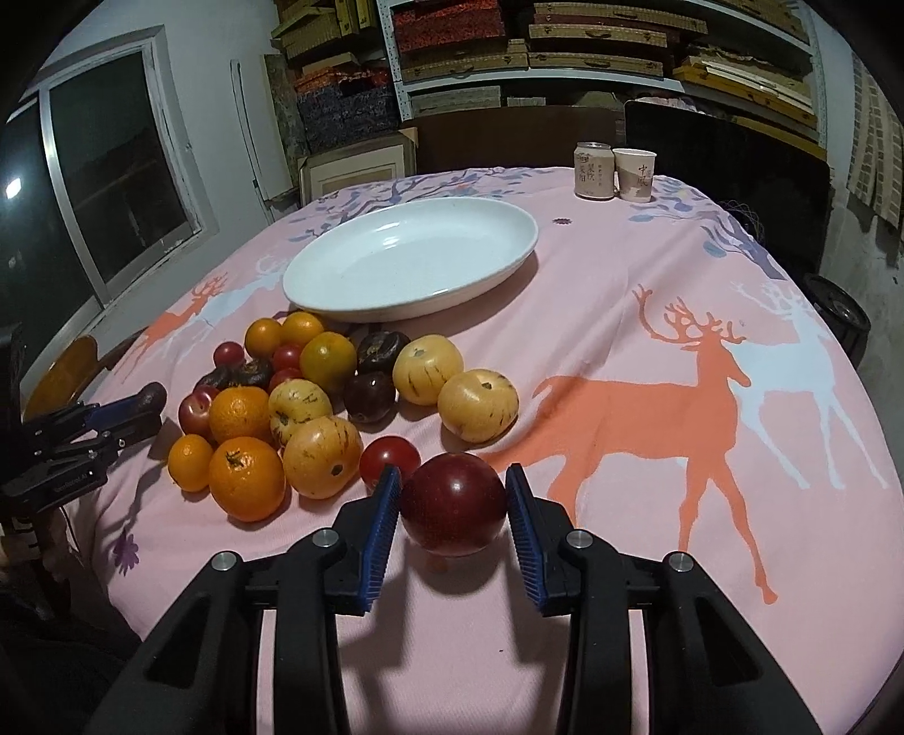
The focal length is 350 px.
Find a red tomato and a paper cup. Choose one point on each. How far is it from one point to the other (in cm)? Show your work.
Red tomato: pixel (387, 450), depth ~ 15.3 cm
Paper cup: pixel (635, 164), depth ~ 39.5 cm
Offset in the image plane ~ 47.3 cm
Depth offset = 39.5 - 15.3 = 24.2 cm
Distance = sqrt(offset in the image plane**2 + depth offset**2) = sqrt(47.3**2 + 24.2**2) = 53.1 cm
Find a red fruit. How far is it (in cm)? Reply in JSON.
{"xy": [453, 506], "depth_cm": 10.5}
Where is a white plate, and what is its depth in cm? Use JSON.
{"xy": [412, 259], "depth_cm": 34.4}
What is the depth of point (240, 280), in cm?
40.7
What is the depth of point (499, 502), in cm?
11.1
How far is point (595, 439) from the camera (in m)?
0.172
